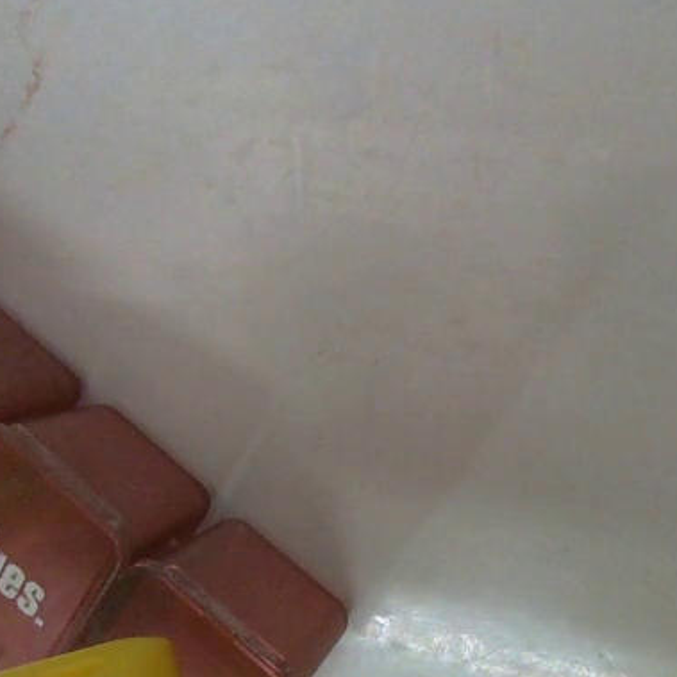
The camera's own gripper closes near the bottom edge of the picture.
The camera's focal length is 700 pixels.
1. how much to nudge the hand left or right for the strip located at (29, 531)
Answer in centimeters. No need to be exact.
Looks like 6 cm left.
